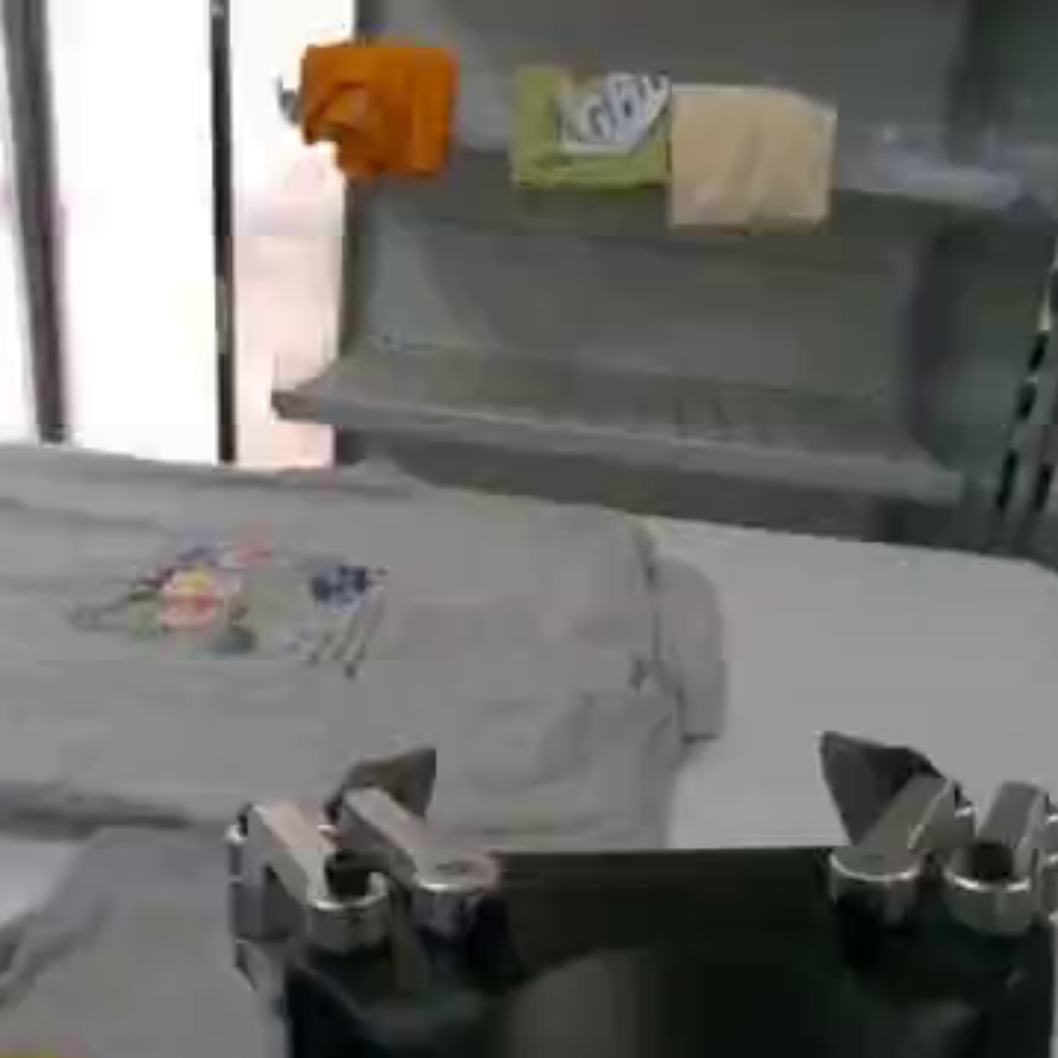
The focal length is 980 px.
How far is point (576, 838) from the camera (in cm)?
36.8
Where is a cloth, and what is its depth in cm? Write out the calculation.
Position in the image: (755, 137)
Endpoints: (674, 155), (833, 160)
Apparent size = √((833 - 674)² + (160 - 155)²) = 159 px
True size ≈ 18.7 cm
Distance from the camera = focal length · true size / apparent size = 980 · 18.7 / 159 = 115.3 cm
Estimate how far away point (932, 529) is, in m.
1.38
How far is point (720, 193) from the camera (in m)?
1.15
